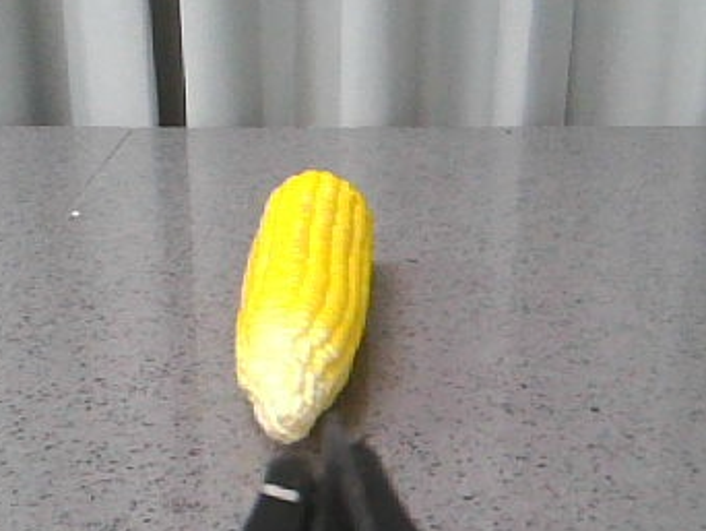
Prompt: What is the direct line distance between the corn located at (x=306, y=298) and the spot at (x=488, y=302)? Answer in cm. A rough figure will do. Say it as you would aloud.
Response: thirteen centimetres

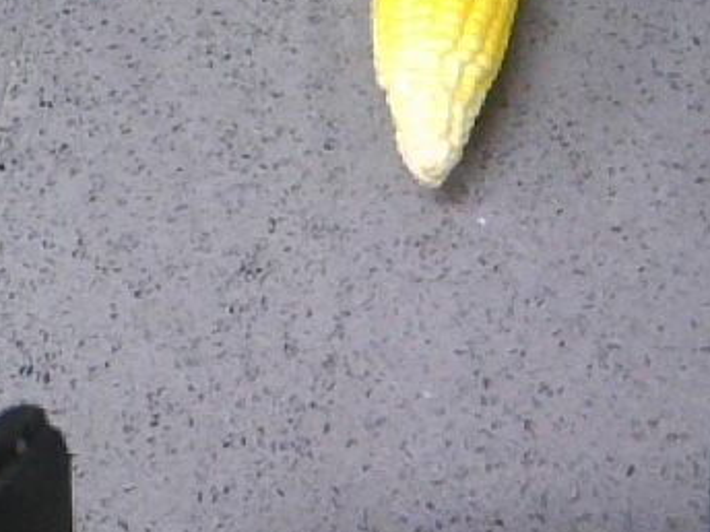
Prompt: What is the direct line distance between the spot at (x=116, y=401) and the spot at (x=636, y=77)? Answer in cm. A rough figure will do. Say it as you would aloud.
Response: eighteen centimetres

